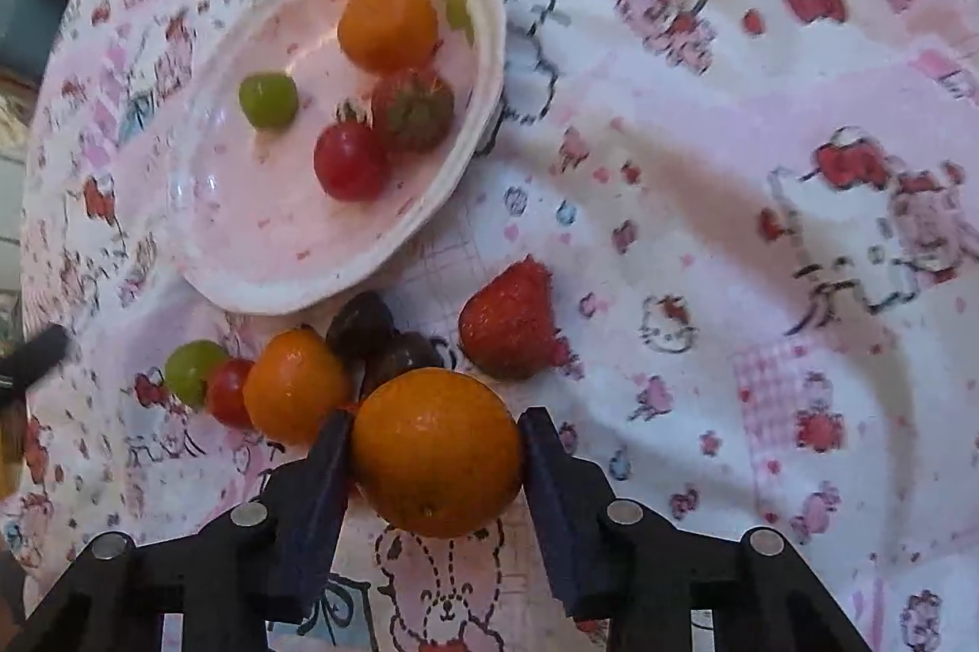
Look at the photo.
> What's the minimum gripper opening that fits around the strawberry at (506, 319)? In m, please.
I'd estimate 0.028 m.
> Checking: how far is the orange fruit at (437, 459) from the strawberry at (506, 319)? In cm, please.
My estimate is 5.3 cm.
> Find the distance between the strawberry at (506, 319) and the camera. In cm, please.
That's 13.9 cm.
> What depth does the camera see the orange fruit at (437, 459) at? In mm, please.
Approximately 99 mm.
